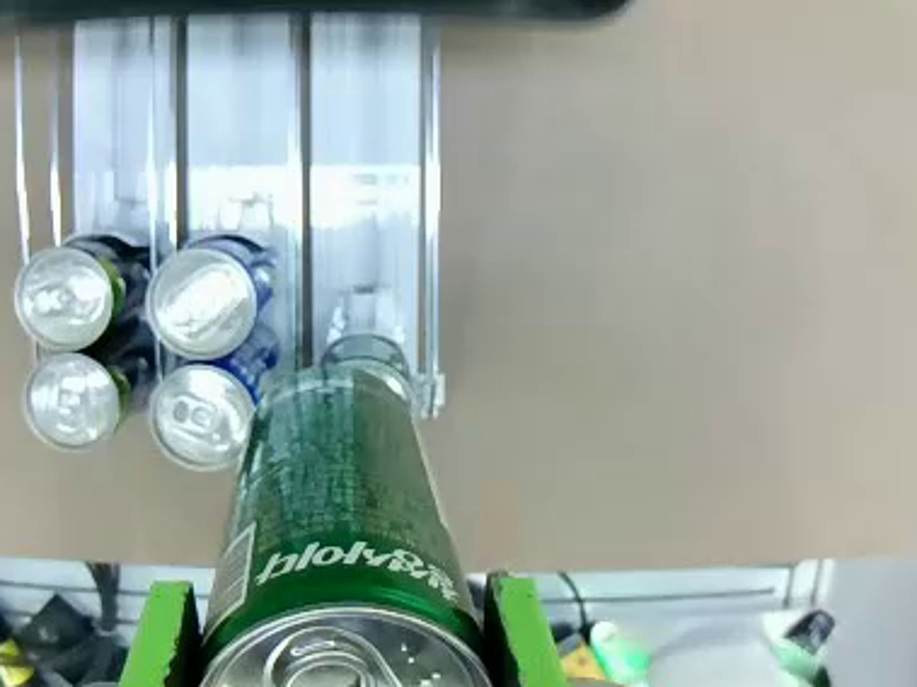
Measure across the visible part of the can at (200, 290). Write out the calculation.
Actual size: about 5.2 cm
Edges: (159, 266), (256, 322)
Size in the image = sqrt((256 - 159)^2 + (322 - 266)^2) = 112 px
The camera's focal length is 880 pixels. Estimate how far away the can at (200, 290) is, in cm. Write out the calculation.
Depth = focal length * actual size / size in the image = 880 * 5.2 / 112 = 40.9 cm
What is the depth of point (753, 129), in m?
0.516
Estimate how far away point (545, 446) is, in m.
0.557
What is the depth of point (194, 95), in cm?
51.0
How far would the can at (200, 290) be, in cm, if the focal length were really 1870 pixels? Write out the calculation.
Depth = focal length * actual size / size in the image = 1870 * 5.2 / 112 = 86.8 cm
